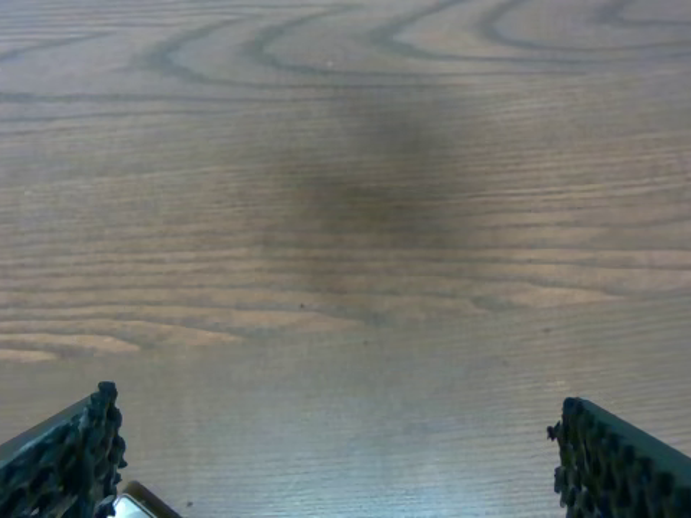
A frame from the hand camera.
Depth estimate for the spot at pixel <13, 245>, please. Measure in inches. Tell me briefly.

14 inches or so.

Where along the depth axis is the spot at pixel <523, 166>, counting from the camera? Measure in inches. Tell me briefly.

Around 14 inches.

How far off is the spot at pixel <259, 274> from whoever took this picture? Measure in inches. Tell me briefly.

14 inches.

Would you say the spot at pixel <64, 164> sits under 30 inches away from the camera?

yes

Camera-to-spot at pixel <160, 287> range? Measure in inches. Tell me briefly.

Roughly 14 inches.

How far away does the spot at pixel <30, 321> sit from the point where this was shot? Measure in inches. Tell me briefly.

Roughly 14 inches.

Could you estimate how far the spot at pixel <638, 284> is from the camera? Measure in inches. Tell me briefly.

Roughly 13 inches from the viewpoint.

